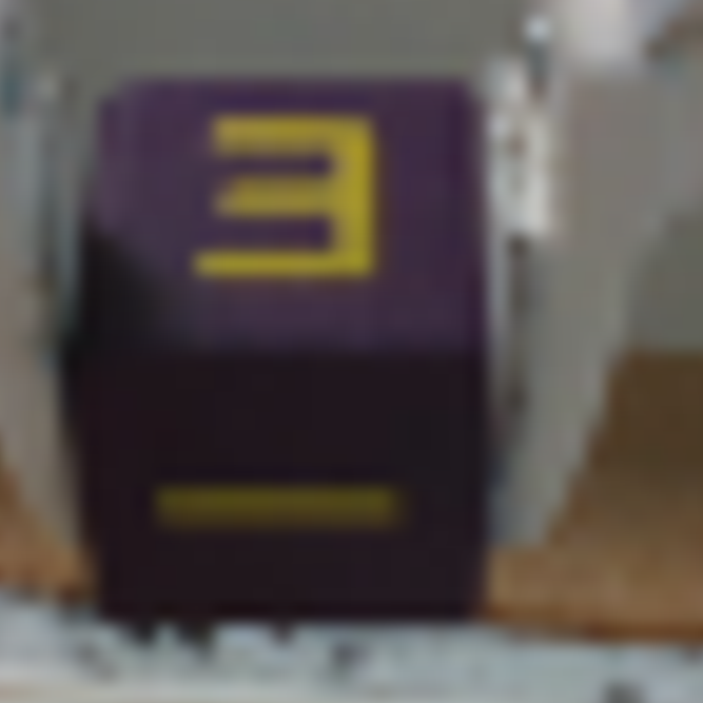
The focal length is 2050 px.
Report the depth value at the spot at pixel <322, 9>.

0.604 m

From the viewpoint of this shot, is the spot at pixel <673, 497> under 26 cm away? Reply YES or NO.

NO

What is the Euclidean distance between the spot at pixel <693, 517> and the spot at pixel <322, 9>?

0.264 m

